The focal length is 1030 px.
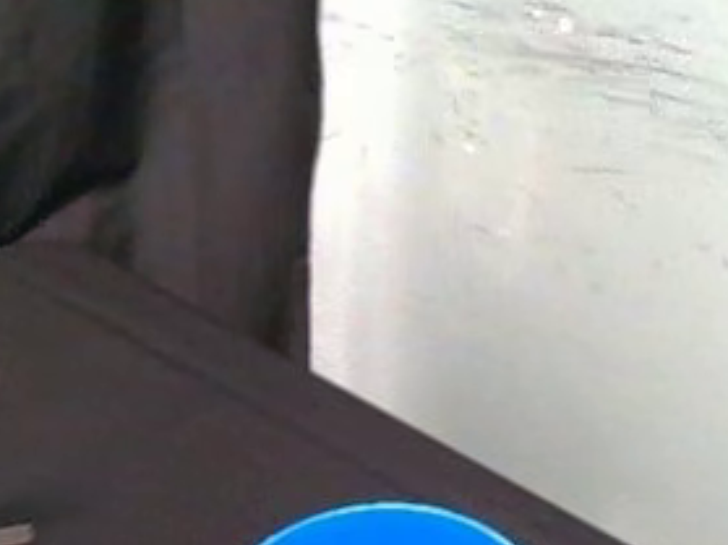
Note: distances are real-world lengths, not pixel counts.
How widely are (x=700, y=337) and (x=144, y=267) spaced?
484mm

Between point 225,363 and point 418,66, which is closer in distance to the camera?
point 225,363

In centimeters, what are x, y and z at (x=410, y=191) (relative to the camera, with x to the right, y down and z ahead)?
(4.2, -7.1, 95.5)

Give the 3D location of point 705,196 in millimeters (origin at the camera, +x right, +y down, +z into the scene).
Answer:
(237, -51, 736)

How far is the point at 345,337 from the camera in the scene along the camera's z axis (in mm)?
1082

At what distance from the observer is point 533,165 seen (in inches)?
33.19

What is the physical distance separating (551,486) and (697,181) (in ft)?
1.03

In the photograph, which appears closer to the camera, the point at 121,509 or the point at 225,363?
the point at 121,509

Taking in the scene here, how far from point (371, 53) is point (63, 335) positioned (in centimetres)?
39.5

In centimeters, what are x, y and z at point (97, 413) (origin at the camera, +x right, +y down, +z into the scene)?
(-16.4, 8.7, 62.3)

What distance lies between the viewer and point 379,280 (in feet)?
3.34

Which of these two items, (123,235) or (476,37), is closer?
(476,37)

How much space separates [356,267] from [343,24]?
0.23 meters

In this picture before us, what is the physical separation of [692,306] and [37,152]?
524mm

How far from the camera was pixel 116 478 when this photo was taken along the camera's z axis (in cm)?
55.9

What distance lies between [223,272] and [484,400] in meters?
0.27

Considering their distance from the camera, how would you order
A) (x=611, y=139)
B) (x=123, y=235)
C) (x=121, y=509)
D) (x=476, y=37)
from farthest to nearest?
(x=123, y=235), (x=476, y=37), (x=611, y=139), (x=121, y=509)

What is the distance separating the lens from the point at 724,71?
707mm

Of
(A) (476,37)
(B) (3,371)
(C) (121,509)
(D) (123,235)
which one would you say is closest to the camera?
(C) (121,509)

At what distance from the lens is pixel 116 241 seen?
0.93m

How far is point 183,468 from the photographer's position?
1.873 feet

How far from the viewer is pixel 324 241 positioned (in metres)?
1.07

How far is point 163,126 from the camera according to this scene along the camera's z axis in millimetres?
912
